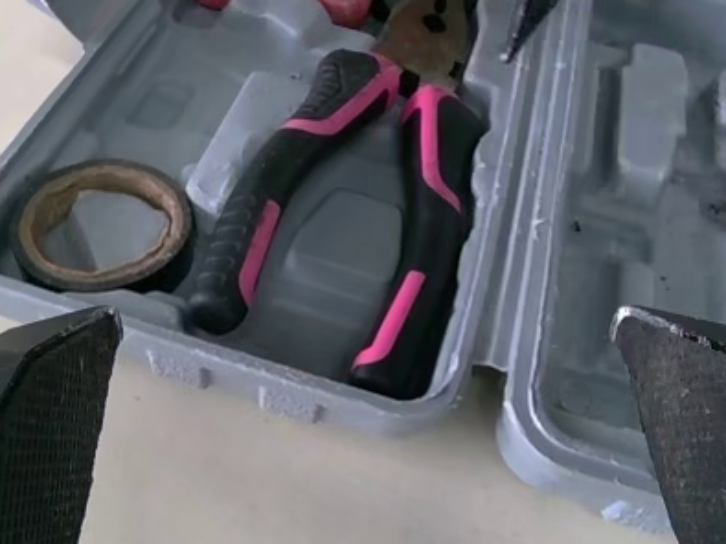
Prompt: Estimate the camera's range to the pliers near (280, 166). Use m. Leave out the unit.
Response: 0.183

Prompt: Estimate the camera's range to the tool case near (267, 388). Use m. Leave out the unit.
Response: 0.149

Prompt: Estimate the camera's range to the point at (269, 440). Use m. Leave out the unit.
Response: 0.155

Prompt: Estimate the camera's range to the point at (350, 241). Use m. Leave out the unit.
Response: 0.188

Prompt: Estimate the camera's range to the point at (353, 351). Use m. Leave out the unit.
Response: 0.168

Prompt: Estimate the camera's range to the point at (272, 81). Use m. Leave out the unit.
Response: 0.210

